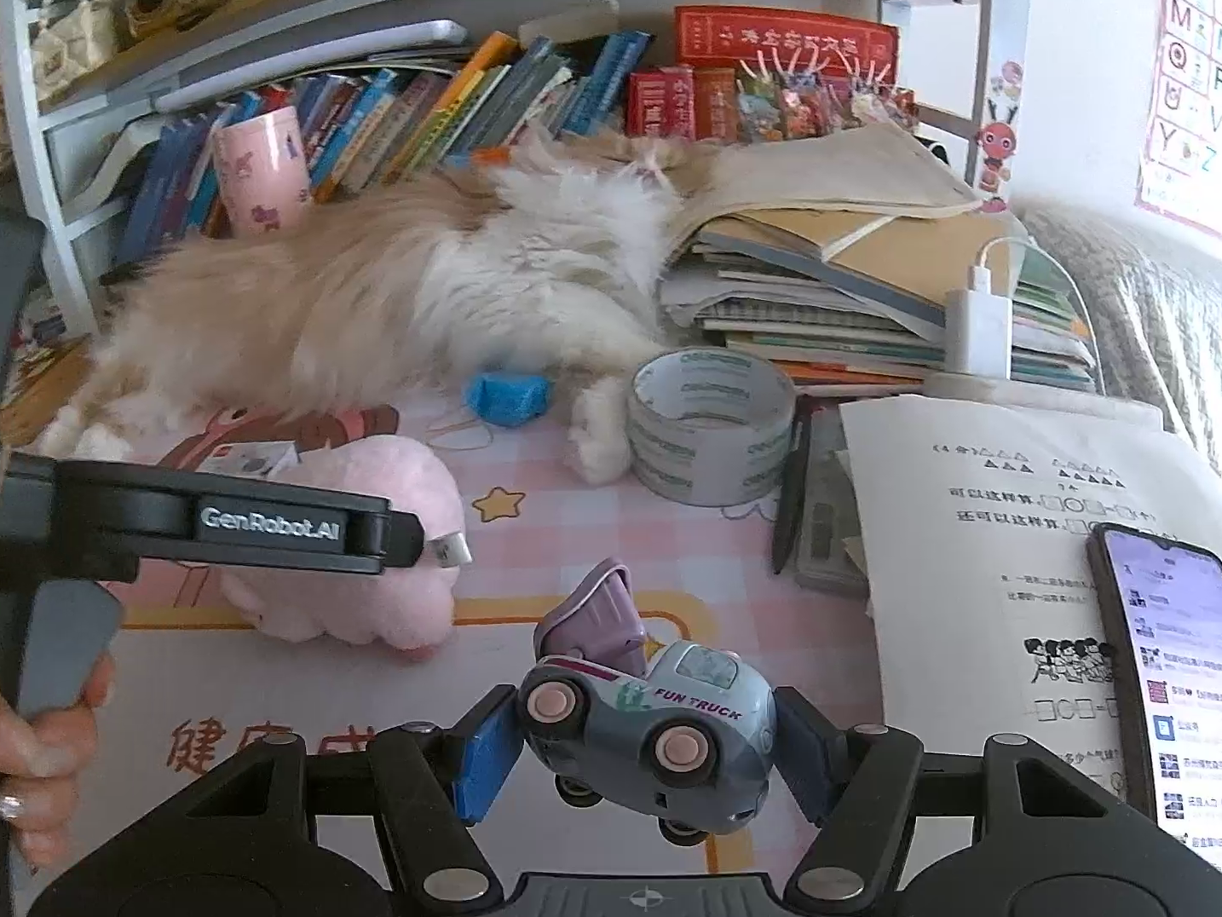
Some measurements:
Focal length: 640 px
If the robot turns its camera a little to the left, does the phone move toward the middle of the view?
no

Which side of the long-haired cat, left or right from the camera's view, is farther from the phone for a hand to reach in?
left

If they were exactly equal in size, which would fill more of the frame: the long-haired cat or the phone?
the phone

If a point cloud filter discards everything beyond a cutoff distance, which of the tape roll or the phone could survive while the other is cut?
the phone

